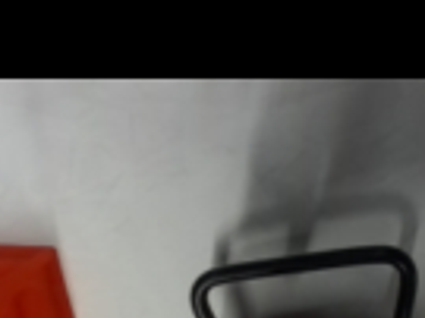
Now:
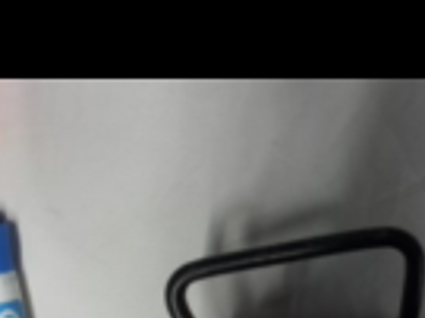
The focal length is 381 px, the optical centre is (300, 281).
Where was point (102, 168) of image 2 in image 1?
out of view
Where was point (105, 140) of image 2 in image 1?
out of view
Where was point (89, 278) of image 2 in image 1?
out of view
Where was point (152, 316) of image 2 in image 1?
out of view
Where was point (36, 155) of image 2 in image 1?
out of view
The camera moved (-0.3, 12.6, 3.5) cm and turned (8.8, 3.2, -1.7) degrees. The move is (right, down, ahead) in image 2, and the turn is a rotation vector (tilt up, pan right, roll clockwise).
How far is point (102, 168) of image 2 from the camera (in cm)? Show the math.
In image 1: out of view, so can't triangulate
Depth by eye ~ 18.2 cm
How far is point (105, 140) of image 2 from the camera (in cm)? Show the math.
In image 1: out of view, so can't triangulate
Depth by eye ~ 17.8 cm
